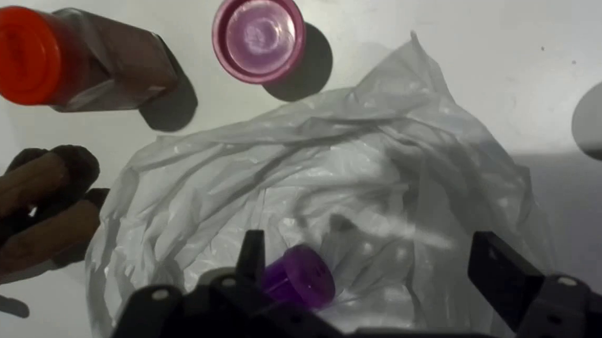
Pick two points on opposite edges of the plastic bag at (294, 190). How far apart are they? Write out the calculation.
Actual span ≈ 25.1 cm
Edges: (108, 198), (529, 182)
Span in the image = √((529 − 108)² + (198 − 182)²) = 421 px
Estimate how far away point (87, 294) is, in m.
0.259
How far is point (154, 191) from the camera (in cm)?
26.3
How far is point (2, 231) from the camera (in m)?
0.258
